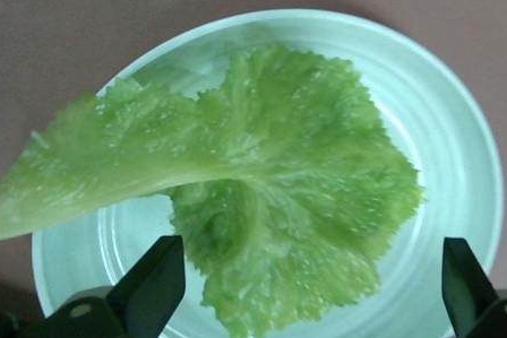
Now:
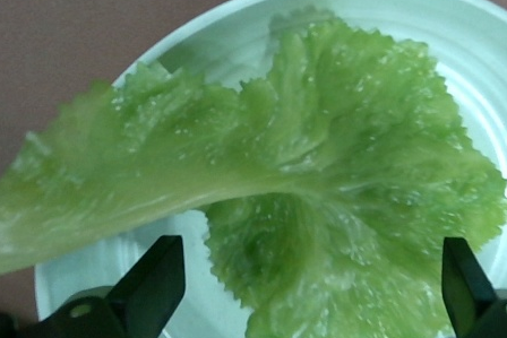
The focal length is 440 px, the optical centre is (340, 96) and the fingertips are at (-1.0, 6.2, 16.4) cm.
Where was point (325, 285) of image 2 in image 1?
[266, 253]
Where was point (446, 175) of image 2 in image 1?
[365, 166]
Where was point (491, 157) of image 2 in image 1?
[405, 152]
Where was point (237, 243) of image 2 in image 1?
[197, 222]
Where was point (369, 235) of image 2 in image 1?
[303, 214]
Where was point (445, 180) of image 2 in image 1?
[364, 170]
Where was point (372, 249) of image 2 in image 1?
[307, 225]
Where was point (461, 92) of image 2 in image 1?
[381, 99]
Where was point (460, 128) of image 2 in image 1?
[380, 128]
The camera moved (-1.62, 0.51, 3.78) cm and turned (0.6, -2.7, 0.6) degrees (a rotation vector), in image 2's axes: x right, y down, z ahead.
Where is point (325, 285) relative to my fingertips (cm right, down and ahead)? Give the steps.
In image 1: (266, 253)
Lens distortion: small
With the camera's turn undone = (266, 253) rotated by (-0.6, 2.7, -0.6) degrees = (289, 258)
Disparity in x = 289 - 325 = -36 px
Pixels from centre = 289 - 340 = -51 px
Depth = (focal length · move right - pixels from centre · move ahead) / disparity = (440 · (-1.62) - (-51) · 3.78) / (-36) = (-712.8 - (-192.78)) / (-36) = -520.02 / (-36) = 14.4 cm
Right of the camera = (x - centre x) · depth / focal length = (325 - 340) · 14.4 / 440 = -0.5 cm
Down from the camera = (y - centre y) · depth / focal length = (285 - 96) · 14.4 / 440 = 6.2 cm
Offset = (right, down, depth) - fingertips = (-0.5, 6.2, 14.4) - (-1.0, 6.2, 16.4) = (0.5, 0.0, -2.0) cm
Between the fingers? yes
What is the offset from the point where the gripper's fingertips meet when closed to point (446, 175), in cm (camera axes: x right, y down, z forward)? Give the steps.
In image 1: (365, 166)
Lens distortion: small
With the camera's turn undone = (365, 166) rotated by (-0.6, 2.7, -0.6) degrees = (387, 171)
Disparity in x = 387 - 446 = -59 px
Pixels from centre = 387 - 340 = 47 px
Depth = (focal length · move right - pixels from centre · move ahead) / disparity = (440 · (-1.62) - 47 · 3.78) / (-59) = (-712.8 - 177.66) / (-59) = -890.46 / (-59) = 15.1 cm
Right of the camera = (x - centre x) · depth / focal length = (446 - 340) · 15.1 / 440 = 3.6 cm
Down from the camera = (y - centre y) · depth / focal length = (175 - 96) · 15.1 / 440 = 2.7 cm
Offset = (right, down, depth) - fingertips = (3.6, 2.7, 15.1) - (-1.0, 6.2, 16.4) = (4.6, -3.5, -1.3) cm
Between the fingers? no
